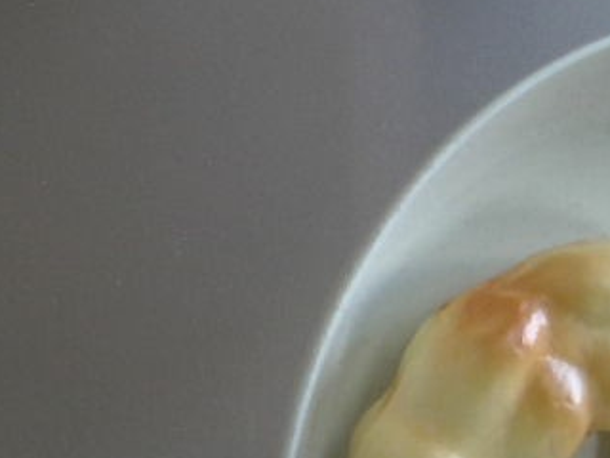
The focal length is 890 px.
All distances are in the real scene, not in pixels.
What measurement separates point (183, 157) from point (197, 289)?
0.174 ft

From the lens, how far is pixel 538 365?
15.7cm

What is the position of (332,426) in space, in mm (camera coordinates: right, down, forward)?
(4, 34, 156)

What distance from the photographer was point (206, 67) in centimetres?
36.0

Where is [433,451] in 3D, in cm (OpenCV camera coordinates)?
(2.1, 3.6, 15.1)

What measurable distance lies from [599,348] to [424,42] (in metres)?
0.26

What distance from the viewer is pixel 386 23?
0.40 meters

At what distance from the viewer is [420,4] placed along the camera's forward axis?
15.86 inches

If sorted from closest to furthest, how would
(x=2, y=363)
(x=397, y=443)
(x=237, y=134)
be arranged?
(x=397, y=443) < (x=2, y=363) < (x=237, y=134)

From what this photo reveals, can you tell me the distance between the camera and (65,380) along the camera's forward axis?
1.083 ft

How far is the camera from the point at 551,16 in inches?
16.99

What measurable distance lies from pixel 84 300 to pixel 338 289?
0.353 feet

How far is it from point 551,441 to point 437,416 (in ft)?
0.07

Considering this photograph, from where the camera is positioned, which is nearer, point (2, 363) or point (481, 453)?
point (481, 453)

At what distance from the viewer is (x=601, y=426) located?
17.0cm

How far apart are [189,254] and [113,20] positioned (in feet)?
0.32

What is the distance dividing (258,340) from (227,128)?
0.09 meters

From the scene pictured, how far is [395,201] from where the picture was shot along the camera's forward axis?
39.4cm

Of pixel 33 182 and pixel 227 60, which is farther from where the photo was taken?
pixel 227 60

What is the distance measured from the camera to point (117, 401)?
1.108 feet

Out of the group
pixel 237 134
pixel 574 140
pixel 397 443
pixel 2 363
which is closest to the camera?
pixel 397 443

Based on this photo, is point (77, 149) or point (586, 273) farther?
point (77, 149)

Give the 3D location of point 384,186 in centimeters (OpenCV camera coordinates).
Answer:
(3.4, -1.9, 39.1)
